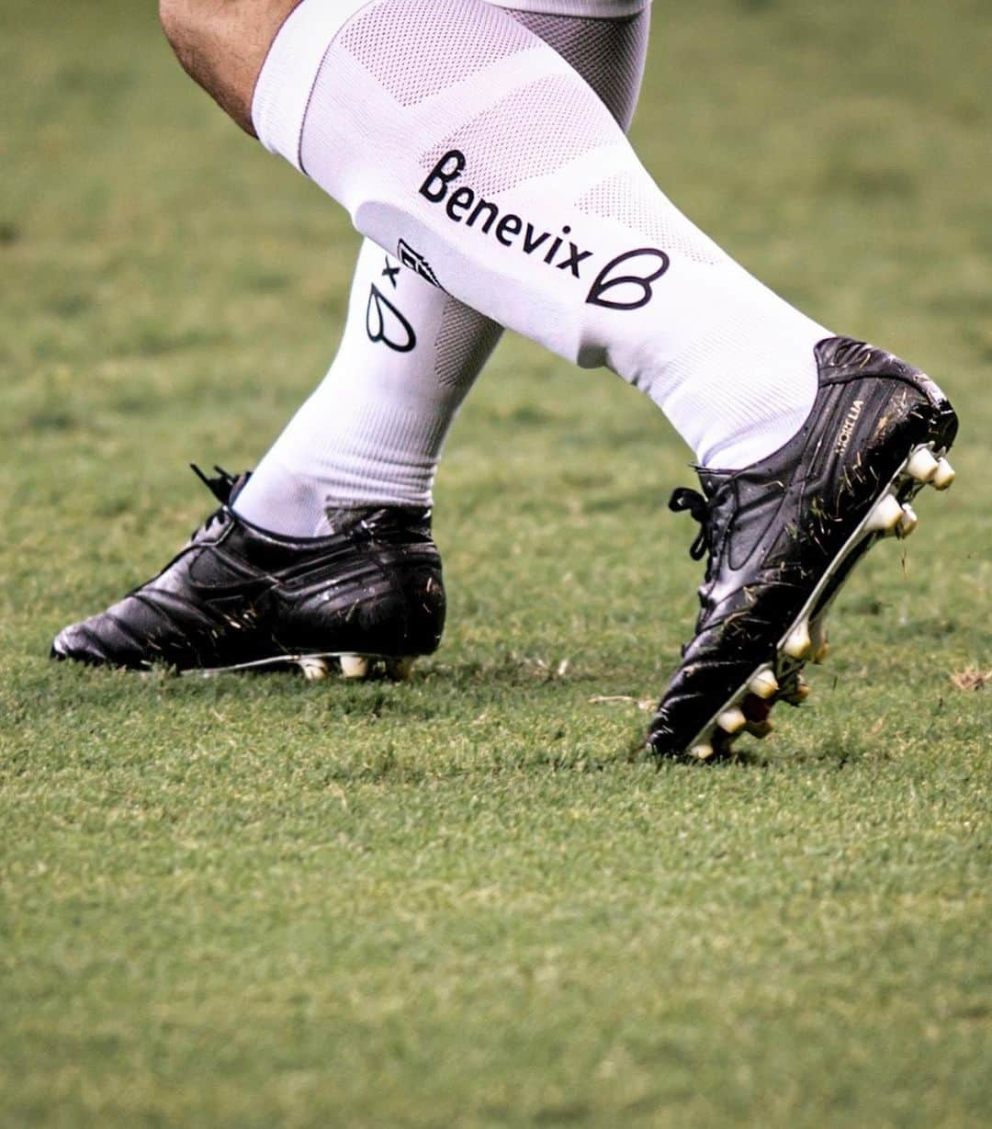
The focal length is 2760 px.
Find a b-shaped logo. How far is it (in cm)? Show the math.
Position in the image: (628, 279)
Edge pixels: (591, 305), (665, 254)
Apparent span = √((665 − 591)² + (305 − 254)²) = 90 px
Physical span ≈ 5.6 cm
Distance from the camera = focal length × physical span / apparent span = 2760 × 5.6 / 90 = 171.7 cm
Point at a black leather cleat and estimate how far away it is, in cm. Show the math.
Position in the image: (797, 541)
Edge pixels: (671, 754), (902, 361)
Apparent span = √((902 − 671)² + (754 − 361)²) = 456 px
Physical span ≈ 28.2 cm
Distance from the camera = focal length × physical span / apparent span = 2760 × 28.2 / 456 = 170.7 cm
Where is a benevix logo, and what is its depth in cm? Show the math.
Position in the image: (544, 244)
Edge pixels: (424, 181), (652, 294)
Apparent span = √((652 − 424)² + (294 − 181)²) = 254 px
Physical span ≈ 16.0 cm
Distance from the camera = focal length × physical span / apparent span = 2760 × 16.0 / 254 = 173.9 cm
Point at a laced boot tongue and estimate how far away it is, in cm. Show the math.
Position in the image: (702, 513)
Edge pixels: (700, 467), (707, 578)
Apparent span = √((707 − 700)² + (578 − 467)²) = 111 px
Physical span ≈ 7.2 cm
Distance from the camera = focal length × physical span / apparent span = 2760 × 7.2 / 111 = 179.0 cm
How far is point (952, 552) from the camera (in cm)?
247.2
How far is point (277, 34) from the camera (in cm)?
178.2
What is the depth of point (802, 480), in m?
1.707
